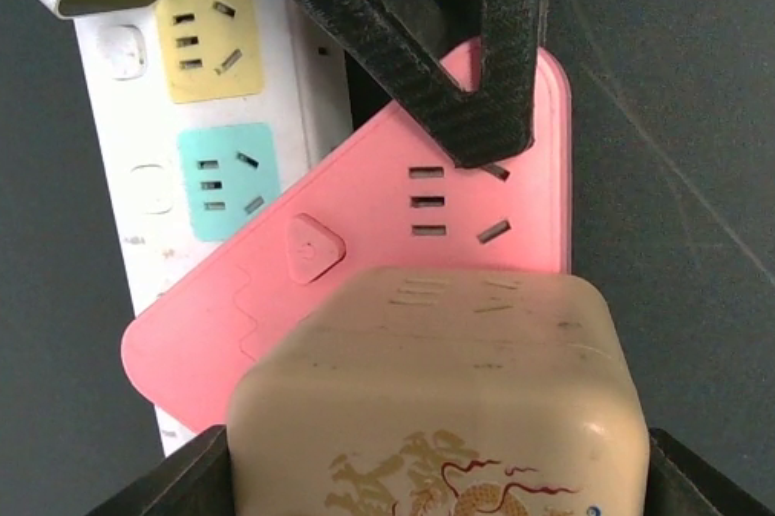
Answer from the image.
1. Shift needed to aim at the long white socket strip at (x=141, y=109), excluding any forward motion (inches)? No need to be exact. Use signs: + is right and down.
[-4, -1]
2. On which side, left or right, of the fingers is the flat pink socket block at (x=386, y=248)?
left
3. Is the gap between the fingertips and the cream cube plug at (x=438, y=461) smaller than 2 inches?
Yes.
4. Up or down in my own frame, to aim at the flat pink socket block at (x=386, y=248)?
up
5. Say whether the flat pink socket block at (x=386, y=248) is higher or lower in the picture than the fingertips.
Higher.
